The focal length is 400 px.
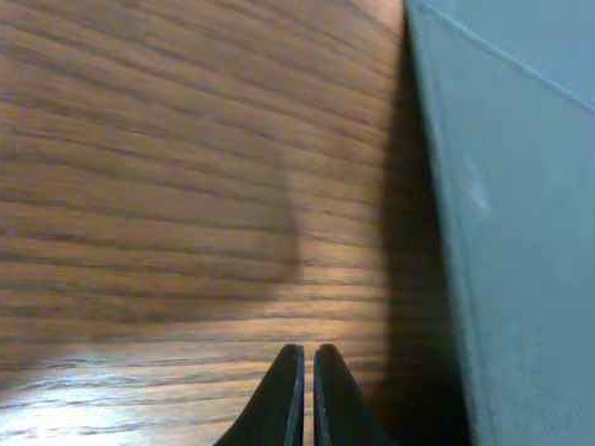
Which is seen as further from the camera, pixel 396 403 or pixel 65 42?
pixel 396 403

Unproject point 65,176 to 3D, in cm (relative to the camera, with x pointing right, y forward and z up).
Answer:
(-4.8, 8.3, 1.0)

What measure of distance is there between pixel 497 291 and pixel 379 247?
4.2 cm

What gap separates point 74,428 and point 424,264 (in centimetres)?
11.5

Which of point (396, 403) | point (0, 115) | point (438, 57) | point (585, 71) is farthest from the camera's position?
point (585, 71)

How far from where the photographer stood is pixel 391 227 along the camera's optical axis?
0.13 m

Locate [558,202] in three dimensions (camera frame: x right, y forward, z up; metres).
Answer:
(0.089, 0.134, 0.007)

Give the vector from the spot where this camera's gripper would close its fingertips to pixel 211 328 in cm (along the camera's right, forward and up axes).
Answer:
(-2.4, 1.1, 0.6)

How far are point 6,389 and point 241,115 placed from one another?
7.9 cm

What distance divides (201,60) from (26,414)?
87 mm

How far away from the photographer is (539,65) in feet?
0.51

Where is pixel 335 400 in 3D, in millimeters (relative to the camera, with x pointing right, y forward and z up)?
(6, 66, -29)

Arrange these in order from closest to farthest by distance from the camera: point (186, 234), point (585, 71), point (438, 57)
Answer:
point (186, 234)
point (438, 57)
point (585, 71)

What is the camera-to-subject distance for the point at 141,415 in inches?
3.97

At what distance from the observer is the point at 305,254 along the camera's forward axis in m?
0.12

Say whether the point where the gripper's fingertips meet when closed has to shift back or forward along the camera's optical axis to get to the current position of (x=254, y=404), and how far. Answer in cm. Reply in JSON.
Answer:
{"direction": "back", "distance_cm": 3.0}

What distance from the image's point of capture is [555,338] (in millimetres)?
106

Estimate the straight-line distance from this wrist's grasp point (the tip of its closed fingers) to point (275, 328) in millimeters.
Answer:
23

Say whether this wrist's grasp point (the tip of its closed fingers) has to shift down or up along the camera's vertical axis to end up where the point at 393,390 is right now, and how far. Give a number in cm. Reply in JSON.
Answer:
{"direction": "down", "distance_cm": 2.9}

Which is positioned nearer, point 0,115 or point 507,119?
point 0,115

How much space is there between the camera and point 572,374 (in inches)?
4.17

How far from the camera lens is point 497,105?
13.1cm

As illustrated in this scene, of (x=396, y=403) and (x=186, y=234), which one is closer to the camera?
(x=186, y=234)

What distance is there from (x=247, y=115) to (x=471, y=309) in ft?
0.23

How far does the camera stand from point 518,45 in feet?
0.48

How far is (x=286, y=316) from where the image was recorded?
118 millimetres

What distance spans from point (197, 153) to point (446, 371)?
13.3cm
